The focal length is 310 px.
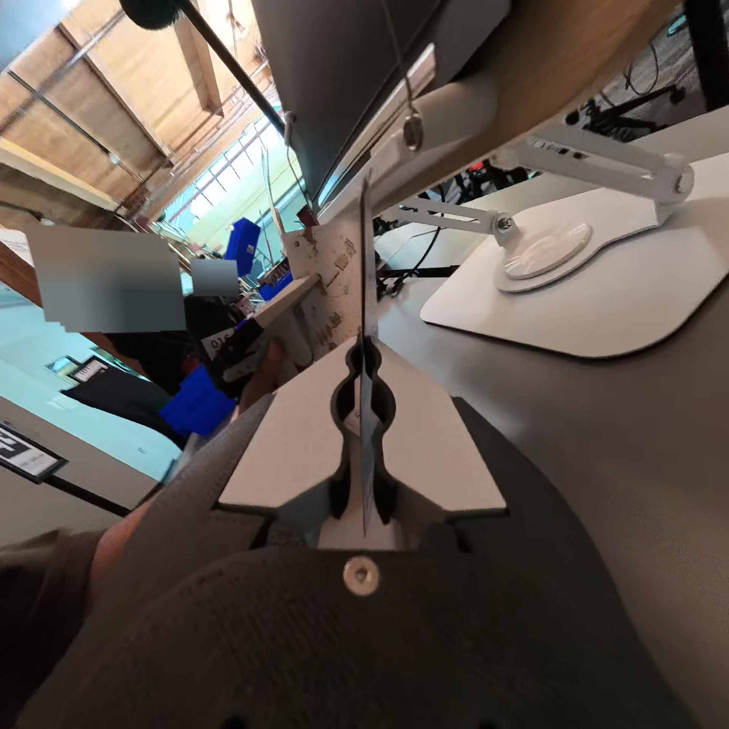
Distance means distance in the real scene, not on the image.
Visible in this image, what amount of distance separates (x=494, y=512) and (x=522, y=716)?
30 mm

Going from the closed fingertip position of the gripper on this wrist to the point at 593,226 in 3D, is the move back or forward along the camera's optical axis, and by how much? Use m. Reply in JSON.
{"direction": "forward", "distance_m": 0.076}

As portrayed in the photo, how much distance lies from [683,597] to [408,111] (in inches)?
6.69

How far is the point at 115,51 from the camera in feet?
10.470

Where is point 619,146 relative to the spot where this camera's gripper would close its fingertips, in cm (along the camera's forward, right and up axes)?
(0.1, 12.8, 9.5)

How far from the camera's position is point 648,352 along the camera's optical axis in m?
0.145

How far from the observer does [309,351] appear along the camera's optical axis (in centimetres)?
25.9

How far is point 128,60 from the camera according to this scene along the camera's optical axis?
11.124ft

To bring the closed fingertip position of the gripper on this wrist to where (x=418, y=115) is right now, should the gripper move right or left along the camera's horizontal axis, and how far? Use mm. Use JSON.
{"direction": "right", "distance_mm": 17}

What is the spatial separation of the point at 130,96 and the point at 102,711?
5793mm

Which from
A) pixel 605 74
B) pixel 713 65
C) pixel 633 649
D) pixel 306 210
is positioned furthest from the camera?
pixel 713 65

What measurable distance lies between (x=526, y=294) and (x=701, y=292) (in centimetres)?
9.9

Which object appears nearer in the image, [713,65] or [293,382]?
[293,382]

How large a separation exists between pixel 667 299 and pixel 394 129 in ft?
0.511

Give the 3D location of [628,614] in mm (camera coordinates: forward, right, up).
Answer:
(95, 82, -78)

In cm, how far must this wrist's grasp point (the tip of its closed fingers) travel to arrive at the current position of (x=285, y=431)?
8.1

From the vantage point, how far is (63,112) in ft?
10.785

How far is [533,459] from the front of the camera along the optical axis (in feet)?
0.487

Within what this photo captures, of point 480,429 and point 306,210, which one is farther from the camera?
point 306,210

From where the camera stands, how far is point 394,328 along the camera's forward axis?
0.371 meters

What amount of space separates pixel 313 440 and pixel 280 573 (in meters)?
0.033

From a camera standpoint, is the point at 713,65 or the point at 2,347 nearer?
the point at 713,65

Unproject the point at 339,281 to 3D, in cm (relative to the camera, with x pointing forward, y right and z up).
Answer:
(20.7, -1.7, 5.6)

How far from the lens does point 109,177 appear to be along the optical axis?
15.297 feet

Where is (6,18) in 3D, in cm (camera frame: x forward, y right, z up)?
(149.7, -175.1, 169.3)

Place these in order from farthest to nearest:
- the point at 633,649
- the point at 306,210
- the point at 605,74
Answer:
the point at 306,210 → the point at 605,74 → the point at 633,649

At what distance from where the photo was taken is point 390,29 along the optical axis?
10.7 cm
